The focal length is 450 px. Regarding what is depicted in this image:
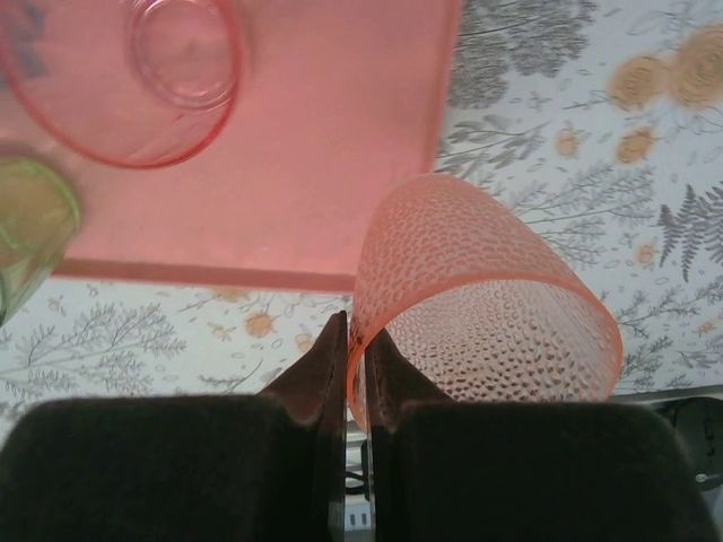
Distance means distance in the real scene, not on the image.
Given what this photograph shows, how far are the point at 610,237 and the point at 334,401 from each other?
29.2 centimetres

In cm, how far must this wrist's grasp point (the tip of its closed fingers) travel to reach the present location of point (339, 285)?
15.3

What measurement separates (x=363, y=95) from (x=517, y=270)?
17.7 cm

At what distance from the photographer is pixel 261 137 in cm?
25.8

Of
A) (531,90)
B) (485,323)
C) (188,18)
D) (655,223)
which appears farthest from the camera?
(655,223)

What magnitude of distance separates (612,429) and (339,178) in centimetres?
25.1

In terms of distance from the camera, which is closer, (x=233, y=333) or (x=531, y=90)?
(x=531, y=90)

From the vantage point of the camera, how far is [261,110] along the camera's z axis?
9.92 inches

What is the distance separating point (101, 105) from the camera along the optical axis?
0.244 metres

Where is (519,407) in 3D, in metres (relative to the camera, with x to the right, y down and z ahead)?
(0.012, 0.011, 0.035)

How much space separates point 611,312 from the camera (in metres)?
0.337

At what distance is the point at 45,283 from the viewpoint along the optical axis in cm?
29.3

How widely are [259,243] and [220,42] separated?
11.7cm

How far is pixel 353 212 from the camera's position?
0.928 ft

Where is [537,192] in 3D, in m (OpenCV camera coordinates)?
(0.113, -0.050, 0.289)

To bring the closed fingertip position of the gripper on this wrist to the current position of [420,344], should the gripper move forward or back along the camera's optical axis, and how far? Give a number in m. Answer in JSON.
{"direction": "forward", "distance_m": 0.022}

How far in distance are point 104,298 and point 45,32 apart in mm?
160

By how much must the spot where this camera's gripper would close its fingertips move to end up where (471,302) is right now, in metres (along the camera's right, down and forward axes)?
(0.045, -0.006, 0.028)

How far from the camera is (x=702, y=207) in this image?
30.2 centimetres

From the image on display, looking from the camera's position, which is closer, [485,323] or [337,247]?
[485,323]

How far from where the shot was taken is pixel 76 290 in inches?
11.66

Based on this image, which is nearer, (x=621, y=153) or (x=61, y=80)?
(x=61, y=80)

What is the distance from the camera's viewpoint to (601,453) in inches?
1.28

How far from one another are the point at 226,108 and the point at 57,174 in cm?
10.9

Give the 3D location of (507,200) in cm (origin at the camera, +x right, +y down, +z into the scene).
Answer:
(9.4, -4.5, 29.0)

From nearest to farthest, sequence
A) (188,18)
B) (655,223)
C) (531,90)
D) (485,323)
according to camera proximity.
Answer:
(485,323) < (188,18) < (531,90) < (655,223)

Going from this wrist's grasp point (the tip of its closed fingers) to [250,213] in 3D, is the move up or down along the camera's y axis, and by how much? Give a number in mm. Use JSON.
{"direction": "up", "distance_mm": 54}
